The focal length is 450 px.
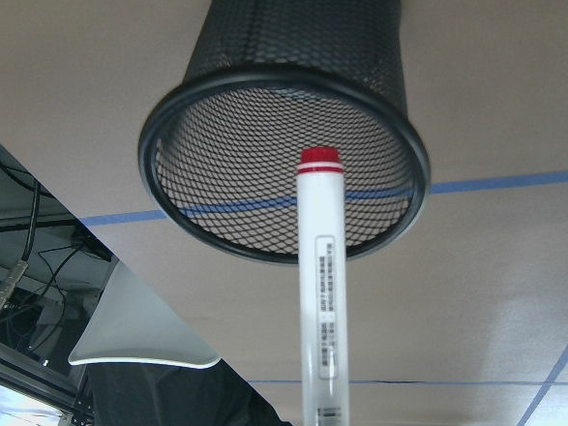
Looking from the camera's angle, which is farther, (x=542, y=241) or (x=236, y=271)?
(x=236, y=271)

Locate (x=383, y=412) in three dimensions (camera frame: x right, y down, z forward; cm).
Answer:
(16.6, 33.4, 74.1)

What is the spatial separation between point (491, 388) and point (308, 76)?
61.1 centimetres

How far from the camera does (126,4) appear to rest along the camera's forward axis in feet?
0.704

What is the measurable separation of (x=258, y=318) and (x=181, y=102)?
1.269ft

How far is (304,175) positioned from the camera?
125mm

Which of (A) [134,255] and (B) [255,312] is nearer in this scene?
(A) [134,255]

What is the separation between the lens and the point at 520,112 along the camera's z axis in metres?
0.238

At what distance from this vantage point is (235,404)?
97.2cm

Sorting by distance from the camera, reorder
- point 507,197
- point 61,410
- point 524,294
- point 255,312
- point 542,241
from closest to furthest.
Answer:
point 507,197 < point 542,241 < point 524,294 < point 255,312 < point 61,410

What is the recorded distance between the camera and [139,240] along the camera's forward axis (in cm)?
38.1

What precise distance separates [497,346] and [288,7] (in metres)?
0.455

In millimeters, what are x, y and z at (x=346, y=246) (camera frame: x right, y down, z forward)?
(25, 13, 175)

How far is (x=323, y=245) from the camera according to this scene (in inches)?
4.85

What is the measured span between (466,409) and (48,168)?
66.3 cm

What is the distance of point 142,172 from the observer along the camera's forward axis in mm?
148

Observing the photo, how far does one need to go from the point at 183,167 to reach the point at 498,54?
158 millimetres

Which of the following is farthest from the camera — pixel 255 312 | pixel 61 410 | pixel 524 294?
pixel 61 410

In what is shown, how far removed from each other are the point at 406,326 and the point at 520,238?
0.580 feet

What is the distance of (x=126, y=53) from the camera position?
0.778 ft

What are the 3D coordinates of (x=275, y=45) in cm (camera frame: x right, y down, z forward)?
(-0.3, -5.3, 14.3)

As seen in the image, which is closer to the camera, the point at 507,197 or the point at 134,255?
the point at 507,197

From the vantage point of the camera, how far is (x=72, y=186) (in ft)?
1.088
